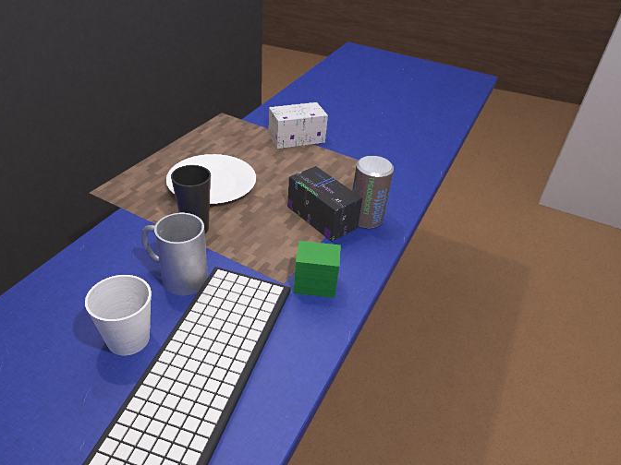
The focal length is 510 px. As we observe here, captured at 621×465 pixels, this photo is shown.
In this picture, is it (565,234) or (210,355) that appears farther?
(565,234)

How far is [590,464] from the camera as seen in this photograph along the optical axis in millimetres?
1599

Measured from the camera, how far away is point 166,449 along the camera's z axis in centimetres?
59.0

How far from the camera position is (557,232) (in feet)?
8.196

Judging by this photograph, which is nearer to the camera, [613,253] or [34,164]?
[34,164]

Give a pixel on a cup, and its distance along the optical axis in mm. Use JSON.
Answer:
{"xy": [193, 195], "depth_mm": 840}

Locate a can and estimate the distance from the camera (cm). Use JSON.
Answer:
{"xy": [372, 188], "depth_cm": 89.8}

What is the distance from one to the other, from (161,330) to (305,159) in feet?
1.762

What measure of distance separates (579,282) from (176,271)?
200.7 cm

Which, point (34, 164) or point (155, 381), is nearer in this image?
point (155, 381)

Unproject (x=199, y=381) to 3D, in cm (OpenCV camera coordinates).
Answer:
(-14.4, 19.3, 66.2)

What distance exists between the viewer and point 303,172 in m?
0.961

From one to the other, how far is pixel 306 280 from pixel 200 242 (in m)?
0.172

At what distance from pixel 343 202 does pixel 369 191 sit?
0.050m

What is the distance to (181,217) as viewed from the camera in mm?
785

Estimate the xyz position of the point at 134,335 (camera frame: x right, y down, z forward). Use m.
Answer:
(-0.234, 0.137, 0.678)

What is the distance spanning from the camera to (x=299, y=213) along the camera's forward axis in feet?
3.174

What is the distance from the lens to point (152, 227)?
2.539 feet

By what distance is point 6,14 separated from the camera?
980 mm

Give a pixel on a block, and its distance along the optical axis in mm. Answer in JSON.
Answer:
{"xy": [317, 268], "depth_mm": 781}

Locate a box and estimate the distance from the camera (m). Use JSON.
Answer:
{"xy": [298, 125], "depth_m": 1.139}
